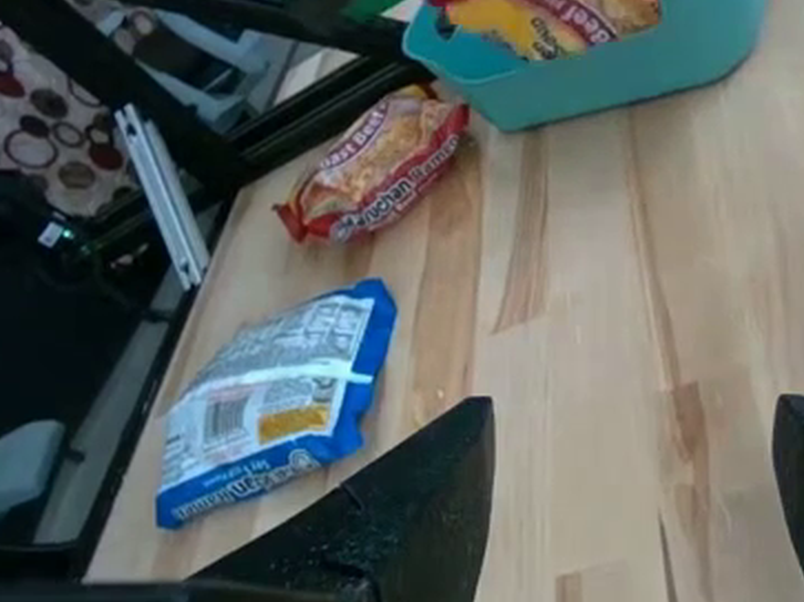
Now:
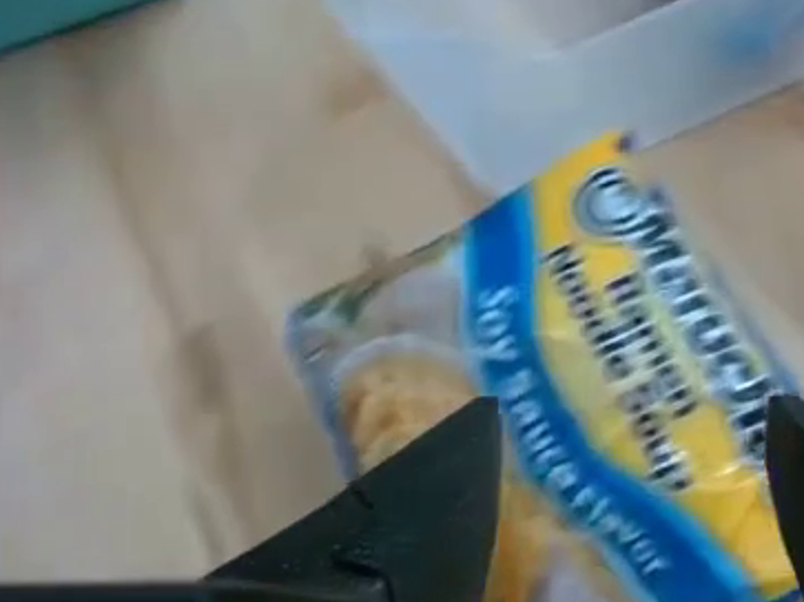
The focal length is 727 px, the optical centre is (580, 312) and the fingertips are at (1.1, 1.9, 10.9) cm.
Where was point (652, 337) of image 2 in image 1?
out of view
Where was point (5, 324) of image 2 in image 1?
[547, 334]
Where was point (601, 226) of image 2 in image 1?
out of view
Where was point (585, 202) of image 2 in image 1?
out of view
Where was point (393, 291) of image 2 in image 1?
out of view
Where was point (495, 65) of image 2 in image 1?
out of view
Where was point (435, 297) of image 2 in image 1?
out of view
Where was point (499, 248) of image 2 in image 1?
out of view
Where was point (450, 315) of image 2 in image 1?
out of view
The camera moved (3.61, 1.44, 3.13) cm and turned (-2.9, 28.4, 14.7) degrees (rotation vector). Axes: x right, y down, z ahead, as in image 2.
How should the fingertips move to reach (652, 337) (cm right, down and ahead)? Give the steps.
In image 1: out of view, so can't triangulate
Depth ≈ 17.1 cm
Right of the camera = (x − centre x) × depth / focal length = (652 − 580) × 17.1 / 727 = 1.7 cm
Down from the camera = (y − centre y) × depth / focal length = (337 − 312) × 17.1 / 727 = 0.6 cm
From the fingertips = (right, down, depth) − fingertips = (1.7, 0.6, 17.1) − (1.1, 1.9, 10.9) = (0.6, -1.3, 6.2) cm
Between the fingers? no
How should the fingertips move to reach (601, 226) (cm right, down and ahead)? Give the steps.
In image 1: out of view, so can't triangulate
Depth ≈ 18.3 cm
Right of the camera = (x − centre x) × depth / focal length = (601 − 580) × 18.3 / 727 = 0.5 cm
Down from the camera = (y − centre y) × depth / focal length = (226 − 312) × 18.3 / 727 = -2.2 cm
From the fingertips = (right, down, depth) − fingertips = (0.5, -2.2, 18.3) − (1.1, 1.9, 10.9) = (-0.6, -4.1, 7.4) cm
Between the fingers? no
